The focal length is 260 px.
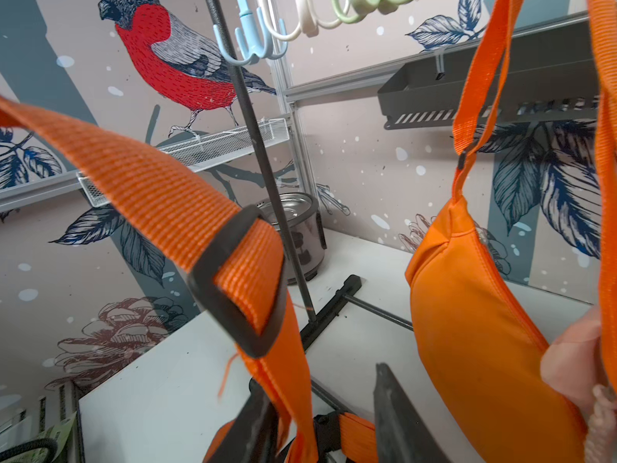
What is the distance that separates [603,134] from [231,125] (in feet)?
2.401

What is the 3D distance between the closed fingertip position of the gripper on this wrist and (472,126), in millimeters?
212

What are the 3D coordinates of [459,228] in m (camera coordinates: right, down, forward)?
(0.149, -0.003, 0.245)

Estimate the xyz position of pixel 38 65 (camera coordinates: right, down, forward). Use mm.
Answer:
(-471, -270, 485)

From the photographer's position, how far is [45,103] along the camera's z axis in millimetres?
499

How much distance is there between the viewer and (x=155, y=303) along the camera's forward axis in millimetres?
679

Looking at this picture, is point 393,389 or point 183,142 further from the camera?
point 183,142

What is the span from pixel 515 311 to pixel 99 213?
73.2 centimetres

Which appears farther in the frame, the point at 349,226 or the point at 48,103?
the point at 349,226

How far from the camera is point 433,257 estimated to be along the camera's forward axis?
28.4cm

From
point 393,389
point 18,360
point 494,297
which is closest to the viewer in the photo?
point 393,389

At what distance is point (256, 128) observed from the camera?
0.375 m

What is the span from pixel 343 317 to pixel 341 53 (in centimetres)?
57.9

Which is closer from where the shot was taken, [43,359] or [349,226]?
[43,359]

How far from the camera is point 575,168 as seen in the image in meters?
0.404

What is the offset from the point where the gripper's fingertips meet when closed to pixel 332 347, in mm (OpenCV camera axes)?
(40, 157, 402)

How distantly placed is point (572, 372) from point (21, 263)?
80.3 cm

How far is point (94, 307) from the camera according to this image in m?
0.600

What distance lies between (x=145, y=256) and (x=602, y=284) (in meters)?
0.749

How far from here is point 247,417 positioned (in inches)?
2.77

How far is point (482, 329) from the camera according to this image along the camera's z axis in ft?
0.852

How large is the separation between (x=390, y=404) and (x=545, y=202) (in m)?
0.575

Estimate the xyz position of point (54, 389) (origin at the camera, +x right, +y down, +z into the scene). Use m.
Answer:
(-0.524, 0.305, 0.579)

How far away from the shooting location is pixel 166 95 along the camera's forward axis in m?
0.611

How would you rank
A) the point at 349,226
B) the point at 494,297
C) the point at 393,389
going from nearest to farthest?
the point at 393,389
the point at 494,297
the point at 349,226

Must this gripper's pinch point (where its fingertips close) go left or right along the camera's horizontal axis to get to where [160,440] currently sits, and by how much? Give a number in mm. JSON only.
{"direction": "left", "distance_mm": 242}

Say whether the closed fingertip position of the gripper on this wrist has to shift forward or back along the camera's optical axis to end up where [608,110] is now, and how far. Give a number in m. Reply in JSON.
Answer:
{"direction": "forward", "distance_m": 0.018}
